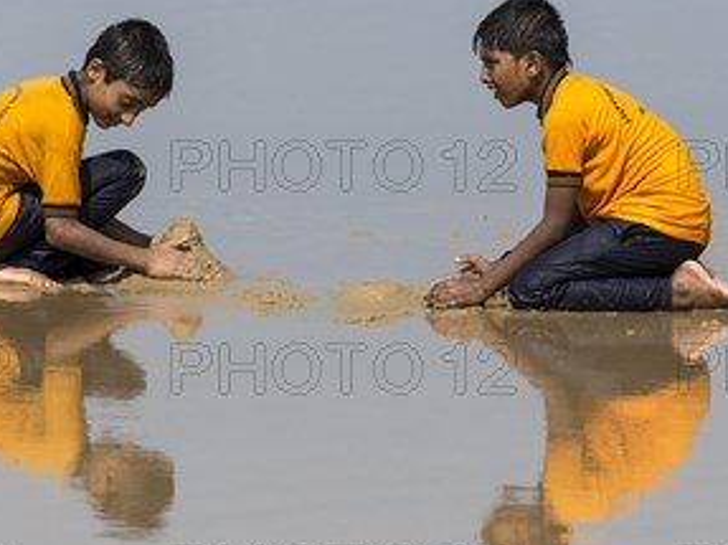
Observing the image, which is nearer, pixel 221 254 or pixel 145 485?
pixel 145 485

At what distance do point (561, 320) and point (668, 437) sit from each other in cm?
170

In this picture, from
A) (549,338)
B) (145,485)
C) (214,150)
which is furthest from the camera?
(214,150)

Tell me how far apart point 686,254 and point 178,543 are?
3293 millimetres

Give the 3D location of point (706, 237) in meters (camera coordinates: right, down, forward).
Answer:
(1.09, -0.11, 10.29)

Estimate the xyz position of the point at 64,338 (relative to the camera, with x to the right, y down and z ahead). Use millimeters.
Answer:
(-901, 198, 9746)

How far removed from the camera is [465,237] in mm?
11393

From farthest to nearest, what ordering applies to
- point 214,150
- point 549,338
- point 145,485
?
1. point 214,150
2. point 549,338
3. point 145,485

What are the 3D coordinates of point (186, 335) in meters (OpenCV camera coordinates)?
(-0.54, 0.19, 9.86)

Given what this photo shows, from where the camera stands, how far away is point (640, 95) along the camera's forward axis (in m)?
13.9

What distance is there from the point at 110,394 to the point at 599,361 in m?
1.48

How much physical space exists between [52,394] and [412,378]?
1035 millimetres

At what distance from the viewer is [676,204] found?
33.6ft

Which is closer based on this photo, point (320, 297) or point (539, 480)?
point (539, 480)

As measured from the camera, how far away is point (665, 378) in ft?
30.2

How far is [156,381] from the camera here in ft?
30.1

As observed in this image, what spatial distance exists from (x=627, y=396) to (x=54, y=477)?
1.81 meters

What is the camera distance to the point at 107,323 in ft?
32.9

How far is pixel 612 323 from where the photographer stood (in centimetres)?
1005

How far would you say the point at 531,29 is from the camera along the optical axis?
1009 centimetres

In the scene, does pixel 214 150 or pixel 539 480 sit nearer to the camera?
pixel 539 480

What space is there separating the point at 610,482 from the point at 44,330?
2.52 m

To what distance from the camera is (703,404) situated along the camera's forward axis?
348 inches
